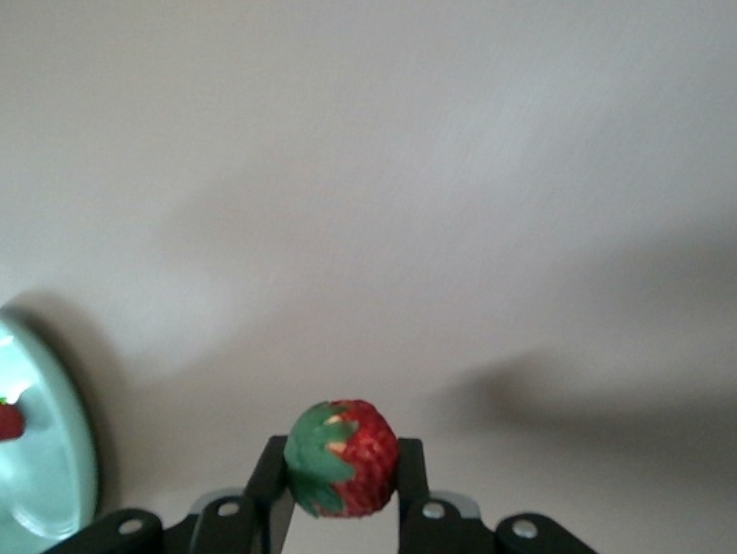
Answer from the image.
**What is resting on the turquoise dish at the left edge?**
A small red object with a bit of green is on the turquoise dish, partly cut off by the edge of the photo.

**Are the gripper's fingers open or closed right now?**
Partly open, closed around an object

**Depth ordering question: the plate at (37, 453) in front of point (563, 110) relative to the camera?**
No.

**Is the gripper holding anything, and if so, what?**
Yes, it is holding a red strawberry with green leaves, which looks like a toy.

